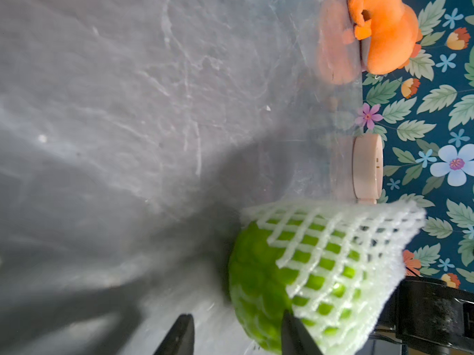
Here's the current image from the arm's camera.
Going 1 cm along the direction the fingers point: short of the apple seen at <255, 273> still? Yep
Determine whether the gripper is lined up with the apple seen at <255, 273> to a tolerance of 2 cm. Yep
